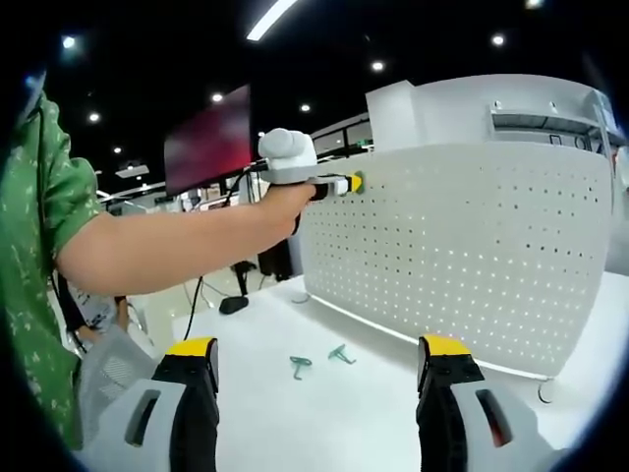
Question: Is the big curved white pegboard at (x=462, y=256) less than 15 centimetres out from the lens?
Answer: no

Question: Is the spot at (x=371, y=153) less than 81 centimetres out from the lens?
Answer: yes

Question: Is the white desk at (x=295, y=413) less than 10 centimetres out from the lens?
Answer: no

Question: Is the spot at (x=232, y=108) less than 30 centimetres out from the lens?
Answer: no

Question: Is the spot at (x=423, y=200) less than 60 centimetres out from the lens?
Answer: yes

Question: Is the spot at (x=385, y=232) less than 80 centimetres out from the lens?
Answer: yes

